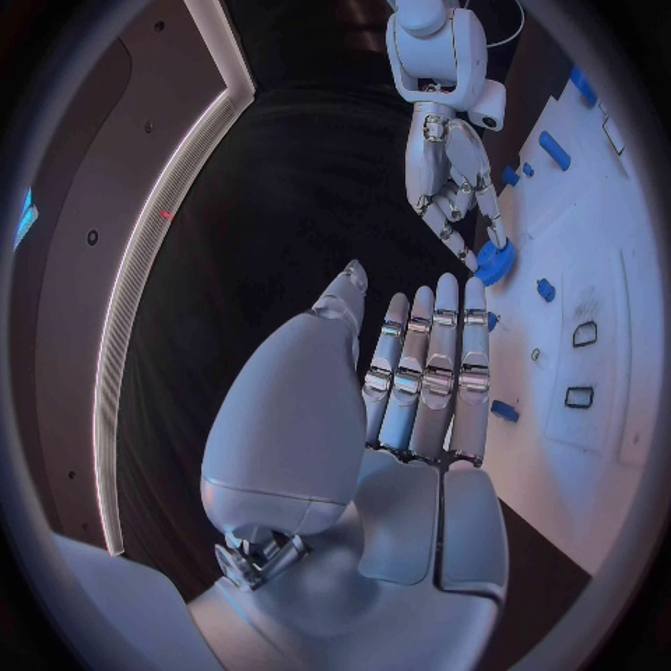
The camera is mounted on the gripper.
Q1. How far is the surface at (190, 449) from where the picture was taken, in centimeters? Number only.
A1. 63.7

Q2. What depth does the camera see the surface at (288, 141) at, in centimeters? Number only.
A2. 73.6

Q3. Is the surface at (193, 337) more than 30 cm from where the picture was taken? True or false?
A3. true

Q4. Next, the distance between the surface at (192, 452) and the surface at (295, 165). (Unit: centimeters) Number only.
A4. 112.2

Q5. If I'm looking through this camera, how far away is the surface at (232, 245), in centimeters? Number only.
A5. 70.9

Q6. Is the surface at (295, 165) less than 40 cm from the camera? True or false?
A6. false

